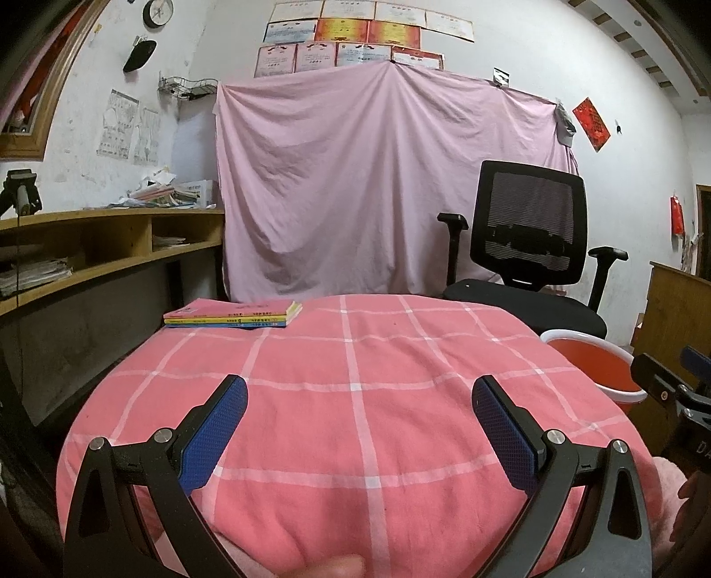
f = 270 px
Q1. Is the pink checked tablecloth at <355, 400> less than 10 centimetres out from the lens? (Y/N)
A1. N

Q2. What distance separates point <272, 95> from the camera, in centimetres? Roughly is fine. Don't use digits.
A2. Ninety-six centimetres

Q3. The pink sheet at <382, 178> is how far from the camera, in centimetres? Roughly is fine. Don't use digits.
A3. One hundred ten centimetres

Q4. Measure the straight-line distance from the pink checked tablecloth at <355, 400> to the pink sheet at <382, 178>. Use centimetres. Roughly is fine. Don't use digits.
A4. One hundred eight centimetres

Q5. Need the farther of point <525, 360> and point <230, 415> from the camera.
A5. Point <525, 360>

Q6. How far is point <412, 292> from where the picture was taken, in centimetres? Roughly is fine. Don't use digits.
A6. One hundred nineteen centimetres

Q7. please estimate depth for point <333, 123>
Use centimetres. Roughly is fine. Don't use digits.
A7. One hundred three centimetres

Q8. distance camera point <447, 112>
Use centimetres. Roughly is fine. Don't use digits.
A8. One hundred three centimetres

